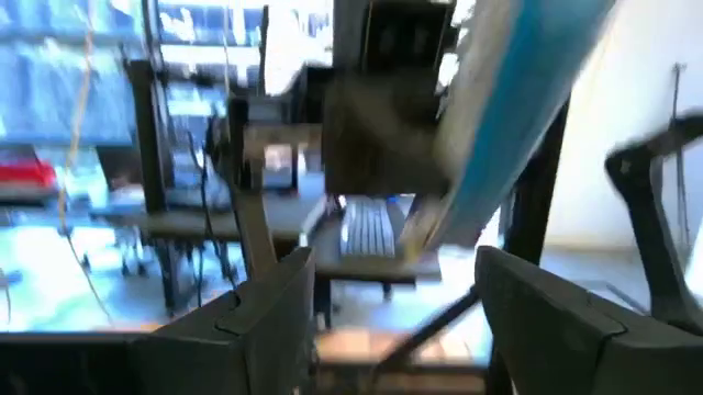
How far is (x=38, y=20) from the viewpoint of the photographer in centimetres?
271.9

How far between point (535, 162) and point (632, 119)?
3.03m

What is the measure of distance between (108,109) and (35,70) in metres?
0.57

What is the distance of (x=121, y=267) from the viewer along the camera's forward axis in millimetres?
2781

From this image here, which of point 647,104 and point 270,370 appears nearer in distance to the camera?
point 270,370

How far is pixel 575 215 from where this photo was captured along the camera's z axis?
3005 mm

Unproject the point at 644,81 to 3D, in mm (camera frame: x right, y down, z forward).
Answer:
(2161, -893, 2626)

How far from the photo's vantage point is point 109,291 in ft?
8.06

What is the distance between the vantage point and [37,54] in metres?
2.77

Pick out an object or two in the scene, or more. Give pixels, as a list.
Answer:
- blue bar (516, 110)

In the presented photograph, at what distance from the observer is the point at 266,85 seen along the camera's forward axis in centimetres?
74.6

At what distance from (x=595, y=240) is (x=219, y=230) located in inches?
128.68

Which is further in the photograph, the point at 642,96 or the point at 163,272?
the point at 642,96

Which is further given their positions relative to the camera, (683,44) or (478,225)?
(683,44)

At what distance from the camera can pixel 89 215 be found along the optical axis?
62.42 inches

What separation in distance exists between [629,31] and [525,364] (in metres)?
3.38

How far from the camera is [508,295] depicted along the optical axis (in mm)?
85

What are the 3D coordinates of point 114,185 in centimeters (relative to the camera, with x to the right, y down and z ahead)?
(-137.5, -8.7, 201.9)
